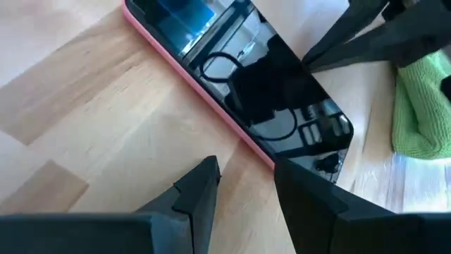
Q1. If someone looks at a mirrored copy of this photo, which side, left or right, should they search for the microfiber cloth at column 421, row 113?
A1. left

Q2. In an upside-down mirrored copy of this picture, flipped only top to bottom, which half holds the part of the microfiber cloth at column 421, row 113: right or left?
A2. right

